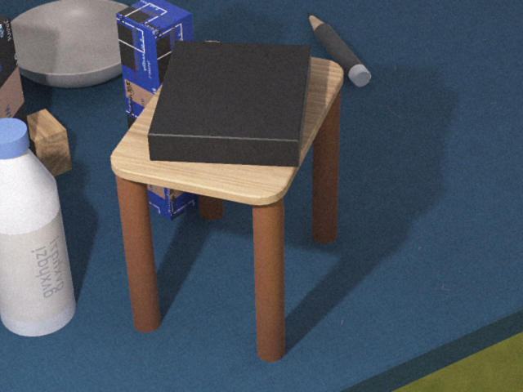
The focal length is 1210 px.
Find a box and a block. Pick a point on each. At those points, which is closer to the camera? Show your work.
Box: at (232, 104), depth ≈ 81.8 cm
Block: at (49, 142), depth ≈ 103.3 cm
Comparison: 81.8 < 103.3
Answer: box
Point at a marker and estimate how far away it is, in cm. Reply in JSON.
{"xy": [340, 52], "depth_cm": 117.4}
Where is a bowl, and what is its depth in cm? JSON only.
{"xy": [69, 42], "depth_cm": 122.1}
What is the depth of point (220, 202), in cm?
99.9
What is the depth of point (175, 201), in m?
0.997
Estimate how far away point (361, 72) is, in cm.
114.5
